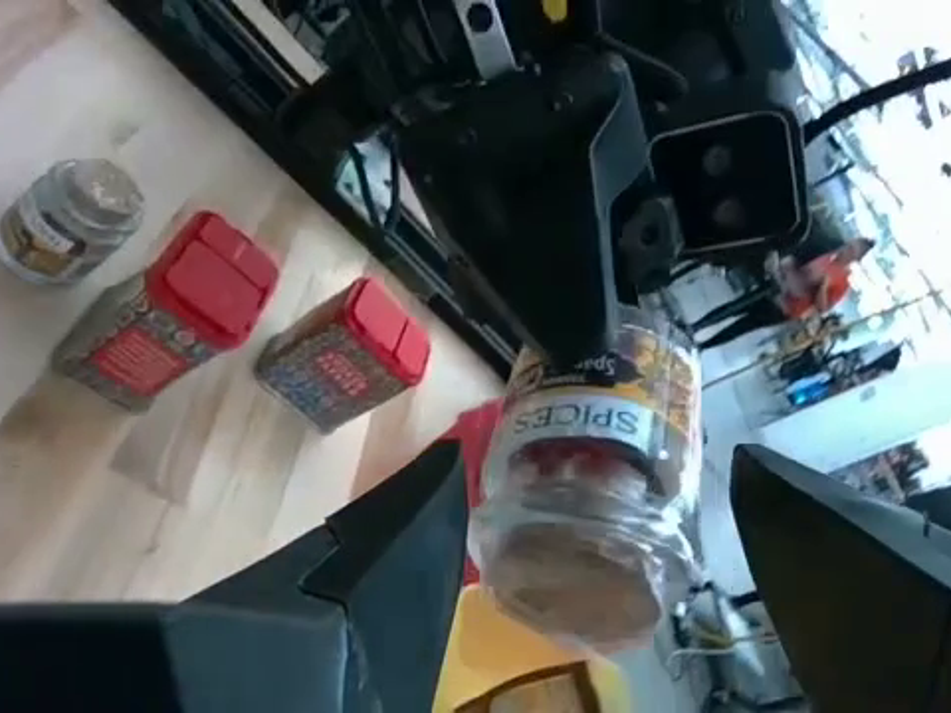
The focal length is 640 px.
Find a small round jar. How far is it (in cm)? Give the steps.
Location: (68, 216)
Edge pixels: (17, 274), (122, 169)
Apparent size = √((122 − 17)² + (274 − 169)²) = 148 px
Physical size ≈ 7.2 cm
Depth = focal length × physical size / apparent size = 640 × 7.2 / 148 = 31.1 cm
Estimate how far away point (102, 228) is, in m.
0.292
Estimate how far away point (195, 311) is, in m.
0.272
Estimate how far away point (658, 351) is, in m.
0.131
